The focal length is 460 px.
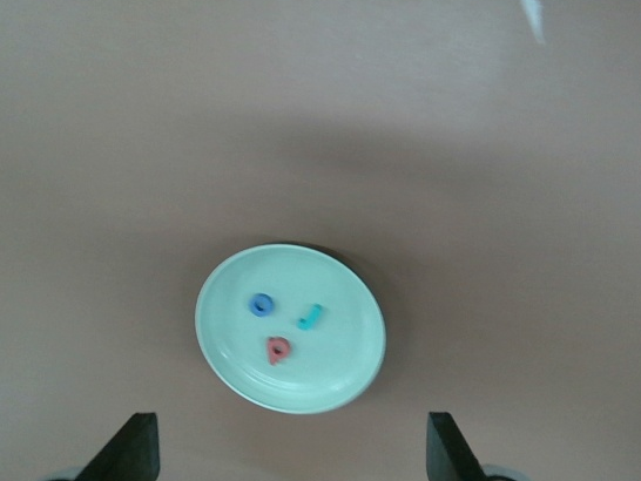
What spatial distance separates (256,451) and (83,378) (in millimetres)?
235

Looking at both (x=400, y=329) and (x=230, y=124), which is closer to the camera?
(x=230, y=124)

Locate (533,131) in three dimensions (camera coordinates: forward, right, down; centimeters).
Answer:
(39.7, 18.6, -9.5)

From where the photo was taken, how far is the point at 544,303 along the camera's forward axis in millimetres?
445

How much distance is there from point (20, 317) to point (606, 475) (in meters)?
0.71

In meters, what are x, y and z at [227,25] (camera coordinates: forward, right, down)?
(0.407, -0.083, -0.191)

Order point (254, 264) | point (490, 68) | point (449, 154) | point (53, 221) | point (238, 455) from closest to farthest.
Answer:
1. point (490, 68)
2. point (449, 154)
3. point (254, 264)
4. point (53, 221)
5. point (238, 455)

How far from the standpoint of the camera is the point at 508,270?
1.442ft

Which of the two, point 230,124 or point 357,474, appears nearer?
point 230,124

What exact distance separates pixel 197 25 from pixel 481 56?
0.25 metres

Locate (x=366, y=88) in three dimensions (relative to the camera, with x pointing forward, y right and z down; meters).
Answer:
(0.407, 0.041, -0.135)

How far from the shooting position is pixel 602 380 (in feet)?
1.51

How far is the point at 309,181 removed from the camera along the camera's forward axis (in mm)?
441

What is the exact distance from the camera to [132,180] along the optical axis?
469 mm

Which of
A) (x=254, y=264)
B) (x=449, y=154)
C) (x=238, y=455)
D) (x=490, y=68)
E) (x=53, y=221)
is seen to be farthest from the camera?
(x=238, y=455)

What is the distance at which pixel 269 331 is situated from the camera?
0.49 meters

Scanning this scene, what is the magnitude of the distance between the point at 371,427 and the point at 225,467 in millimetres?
203

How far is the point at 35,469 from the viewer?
63.4cm

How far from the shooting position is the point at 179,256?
0.49 meters

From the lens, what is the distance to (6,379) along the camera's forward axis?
0.58m

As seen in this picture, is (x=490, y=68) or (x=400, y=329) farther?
(x=400, y=329)

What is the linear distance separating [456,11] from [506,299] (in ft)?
0.88

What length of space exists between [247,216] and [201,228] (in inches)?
2.06
